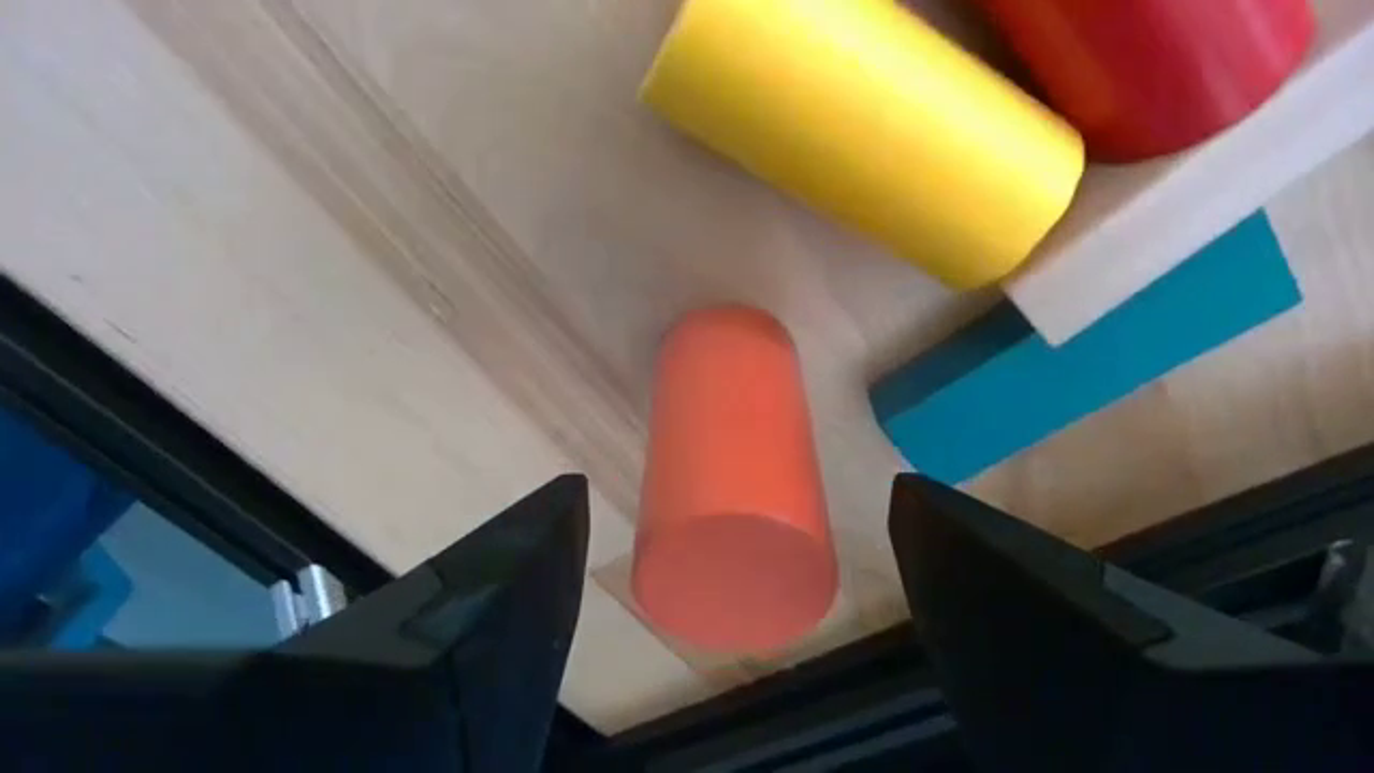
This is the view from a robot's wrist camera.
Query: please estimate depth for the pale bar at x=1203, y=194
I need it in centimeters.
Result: Roughly 9.3cm
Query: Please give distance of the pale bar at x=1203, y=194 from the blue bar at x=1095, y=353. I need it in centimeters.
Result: Roughly 3.5cm
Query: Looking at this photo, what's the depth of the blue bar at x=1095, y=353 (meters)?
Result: Roughly 0.121m
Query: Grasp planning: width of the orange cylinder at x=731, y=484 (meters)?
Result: Roughly 0.026m
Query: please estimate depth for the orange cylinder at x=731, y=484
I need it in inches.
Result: Roughly 3.7in
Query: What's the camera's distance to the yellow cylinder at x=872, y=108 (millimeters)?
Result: Roughly 87mm
